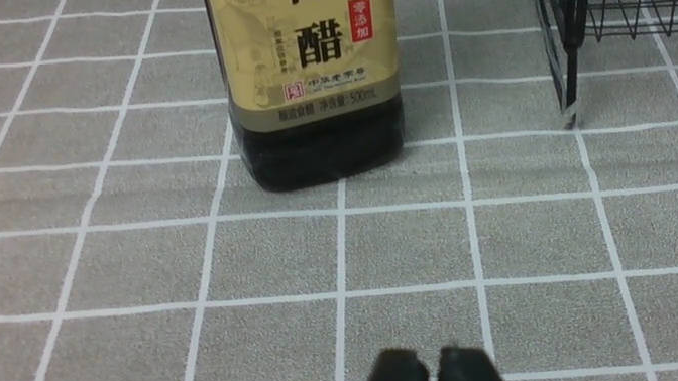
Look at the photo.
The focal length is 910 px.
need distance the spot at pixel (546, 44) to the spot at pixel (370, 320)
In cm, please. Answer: 17.4cm
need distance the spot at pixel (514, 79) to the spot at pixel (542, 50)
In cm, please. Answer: 2.5cm
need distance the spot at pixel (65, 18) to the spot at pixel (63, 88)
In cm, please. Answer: 6.3cm
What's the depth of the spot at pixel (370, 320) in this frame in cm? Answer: 30.2cm
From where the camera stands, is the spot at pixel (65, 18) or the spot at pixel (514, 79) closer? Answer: the spot at pixel (514, 79)
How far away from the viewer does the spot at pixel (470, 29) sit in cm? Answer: 42.8cm
